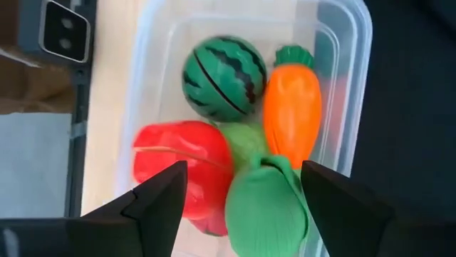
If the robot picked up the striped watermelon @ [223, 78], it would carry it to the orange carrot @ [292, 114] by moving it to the right in the frame.
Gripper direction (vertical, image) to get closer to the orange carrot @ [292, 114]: up.
